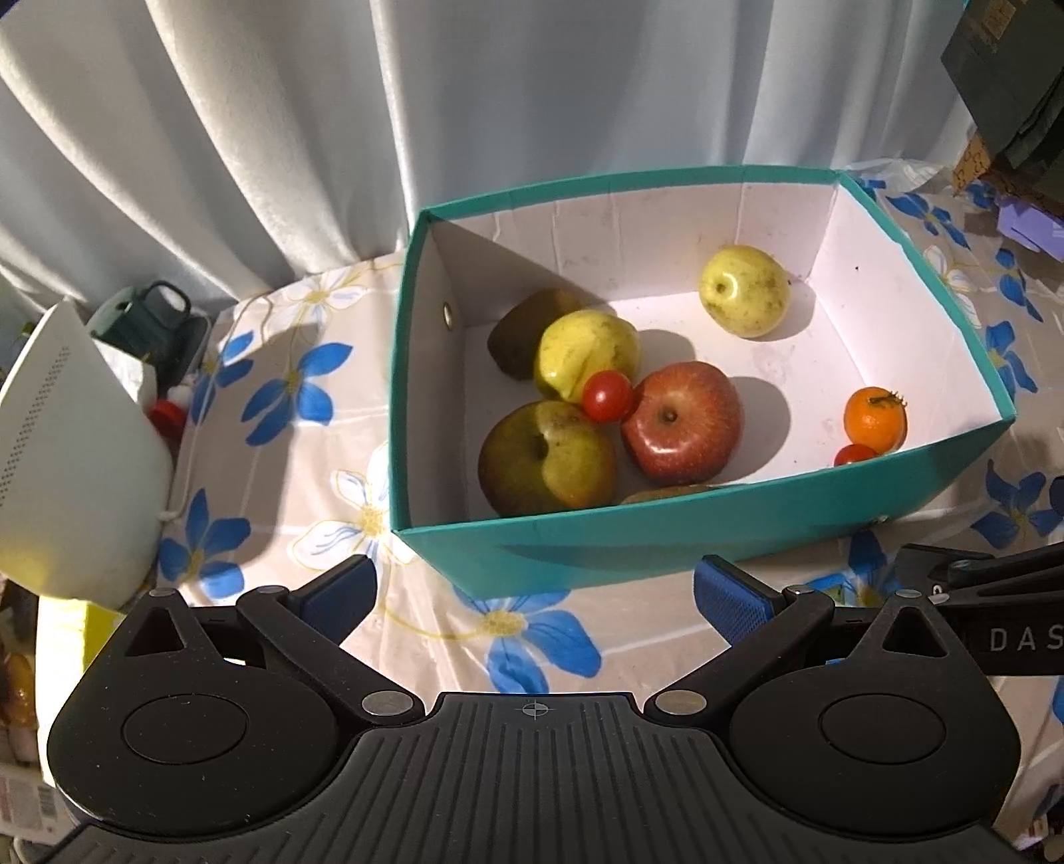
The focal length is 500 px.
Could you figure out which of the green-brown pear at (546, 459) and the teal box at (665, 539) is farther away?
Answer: the green-brown pear
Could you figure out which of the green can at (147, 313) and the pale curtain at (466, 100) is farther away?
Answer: the green can
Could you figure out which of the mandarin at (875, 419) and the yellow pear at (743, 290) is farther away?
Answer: the yellow pear
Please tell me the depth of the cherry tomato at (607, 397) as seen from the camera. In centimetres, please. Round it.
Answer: roughly 25 cm
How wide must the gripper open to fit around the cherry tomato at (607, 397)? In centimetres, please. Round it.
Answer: roughly 3 cm
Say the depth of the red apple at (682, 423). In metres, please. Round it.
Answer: roughly 0.24 m
